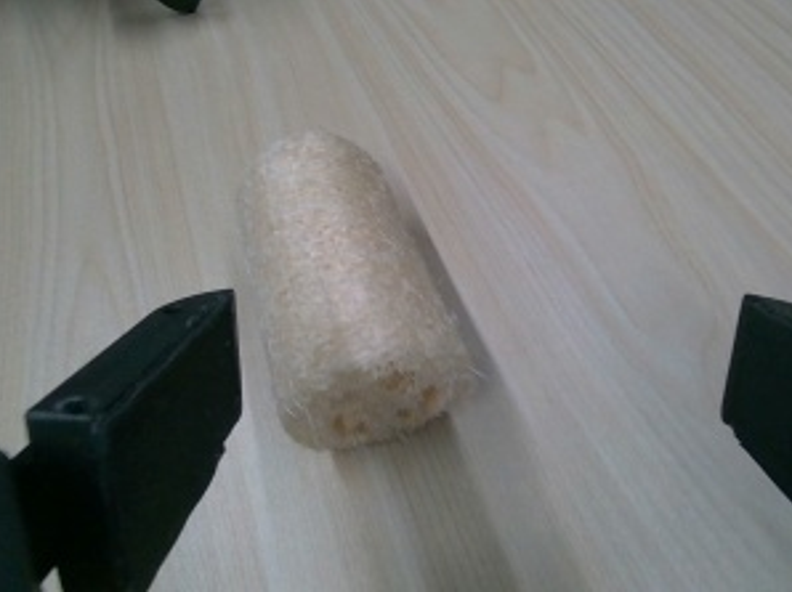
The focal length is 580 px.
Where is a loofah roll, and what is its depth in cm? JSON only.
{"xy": [373, 372], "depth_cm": 12.4}
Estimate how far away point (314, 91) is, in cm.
24.5
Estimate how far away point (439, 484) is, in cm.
15.5
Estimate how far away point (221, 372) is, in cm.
8.3
